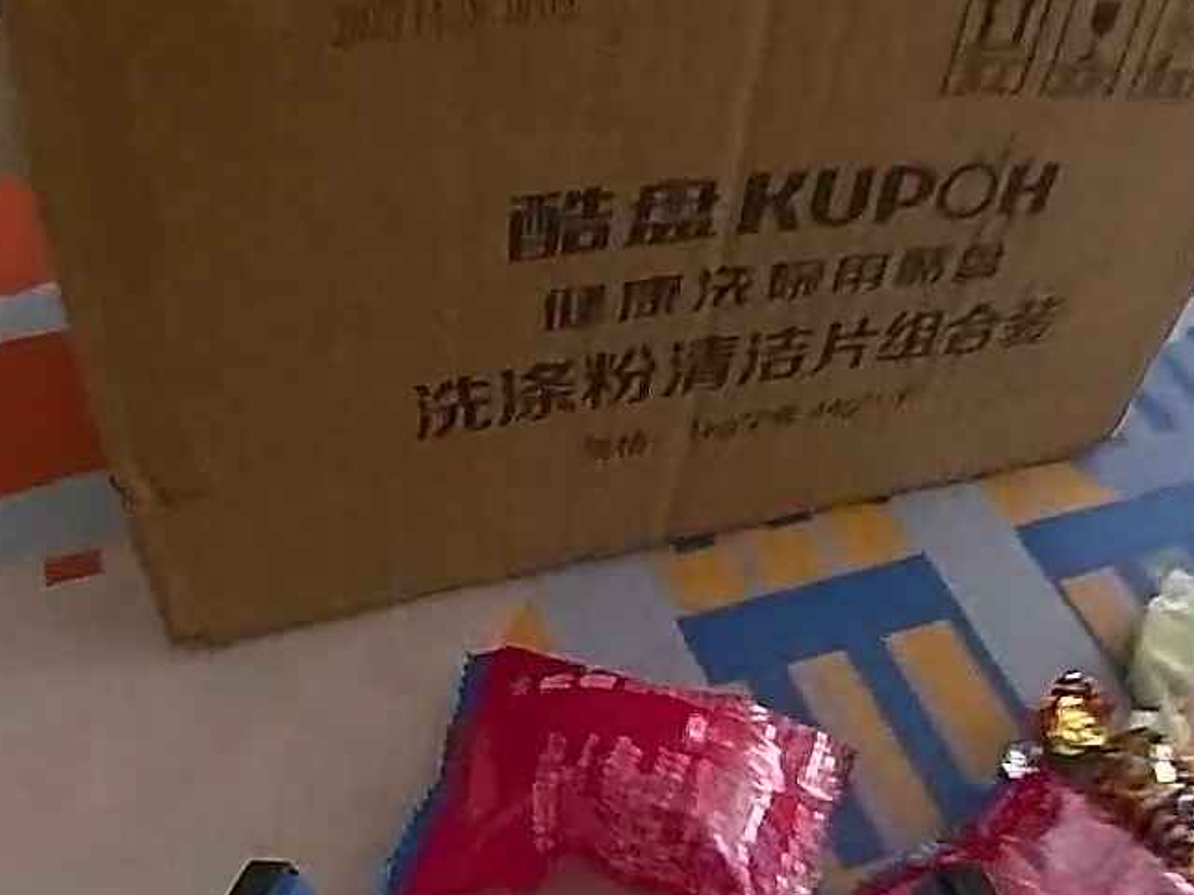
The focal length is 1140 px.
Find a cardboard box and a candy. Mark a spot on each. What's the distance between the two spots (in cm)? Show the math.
Cardboard box: pixel (609, 130), depth ~ 15.4 cm
Candy: pixel (701, 799), depth ~ 17.2 cm
Gap in the image plane ~ 9.9 cm
Depth gap = 17.2 - 15.4 = 1.8 cm
Distance = sqrt(gap in the image plane**2 + depth gap**2) = sqrt(9.9**2 + 1.8**2) = 10.1 cm
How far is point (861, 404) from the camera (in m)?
0.223
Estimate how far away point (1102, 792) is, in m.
0.198
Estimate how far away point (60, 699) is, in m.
0.207
